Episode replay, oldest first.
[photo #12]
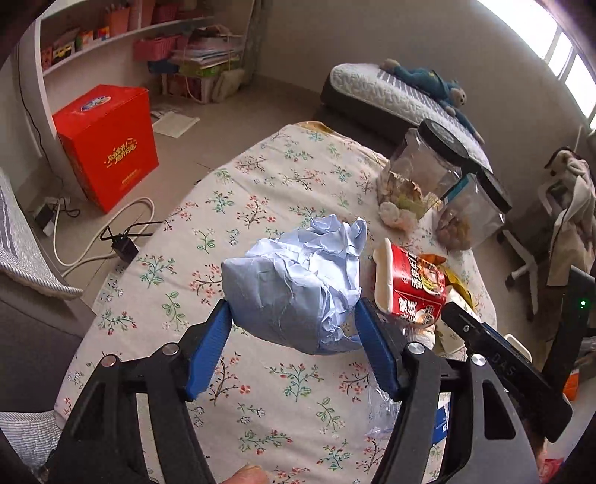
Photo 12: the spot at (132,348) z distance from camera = 0.180m
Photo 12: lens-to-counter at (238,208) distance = 0.305m
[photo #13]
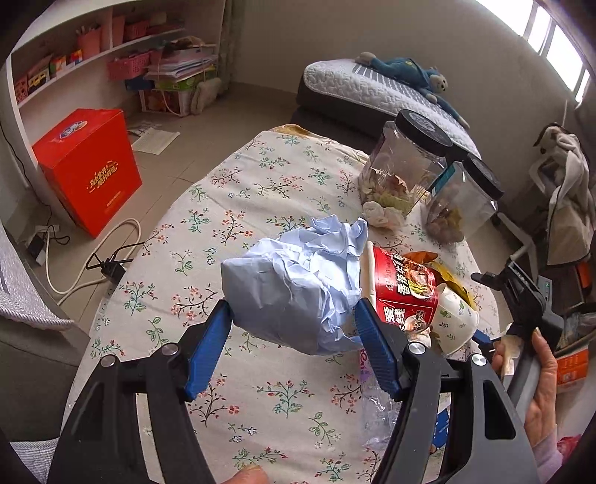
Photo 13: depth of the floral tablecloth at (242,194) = 0.330m
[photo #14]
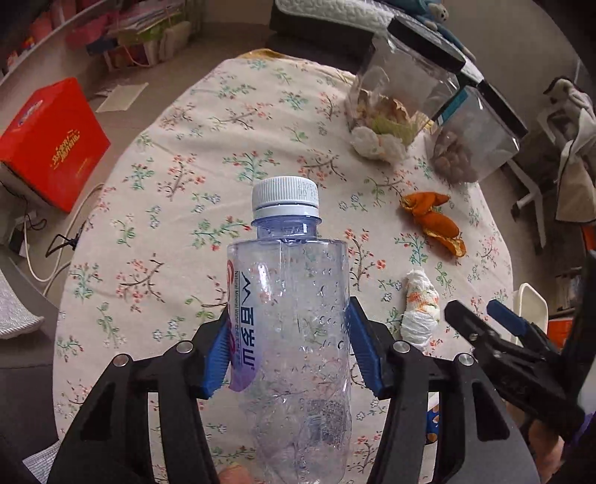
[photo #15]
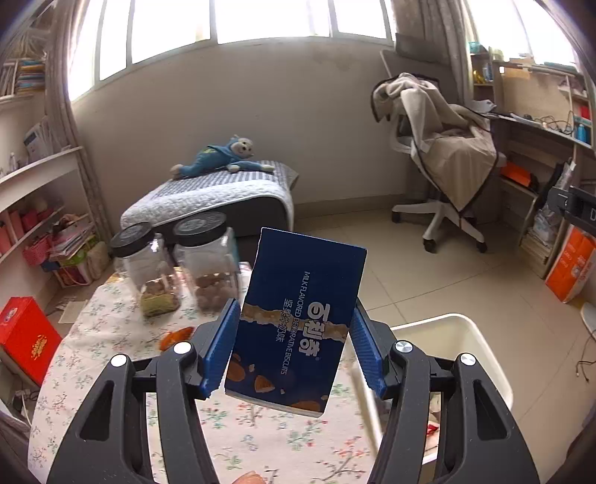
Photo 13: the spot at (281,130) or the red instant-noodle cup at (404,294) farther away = The spot at (281,130)
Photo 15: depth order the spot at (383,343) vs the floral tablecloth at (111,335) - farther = The floral tablecloth at (111,335)
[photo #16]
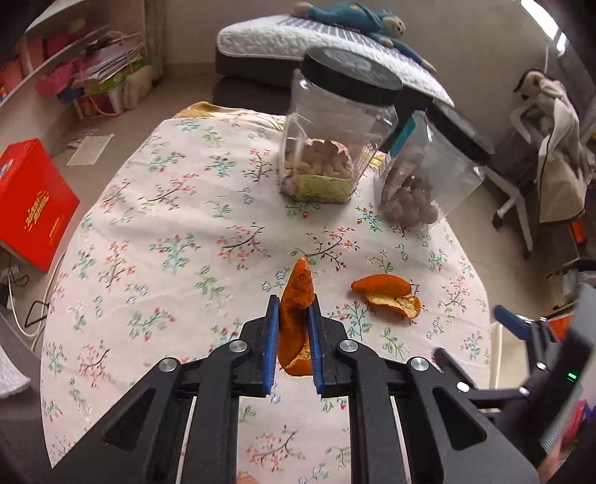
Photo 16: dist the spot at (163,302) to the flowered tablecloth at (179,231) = 0.078m
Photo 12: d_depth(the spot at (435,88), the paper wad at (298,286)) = 0.489m
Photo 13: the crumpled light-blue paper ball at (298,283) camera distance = 0.095m
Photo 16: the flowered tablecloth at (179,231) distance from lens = 0.226m
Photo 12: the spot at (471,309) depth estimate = 0.259m
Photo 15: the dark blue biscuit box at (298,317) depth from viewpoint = 0.105m
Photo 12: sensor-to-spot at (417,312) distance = 0.209m
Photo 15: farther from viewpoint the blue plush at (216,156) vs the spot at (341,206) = The spot at (341,206)
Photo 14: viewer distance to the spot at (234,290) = 0.092m
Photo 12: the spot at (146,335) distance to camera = 0.193m
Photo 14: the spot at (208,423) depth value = 0.146m
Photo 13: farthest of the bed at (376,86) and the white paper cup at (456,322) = The bed
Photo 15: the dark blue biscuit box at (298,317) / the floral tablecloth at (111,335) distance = 0.457m
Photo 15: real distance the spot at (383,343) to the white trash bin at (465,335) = 0.365m
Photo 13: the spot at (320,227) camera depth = 0.137m
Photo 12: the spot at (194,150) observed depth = 0.719m
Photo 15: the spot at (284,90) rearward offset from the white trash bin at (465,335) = 0.677m
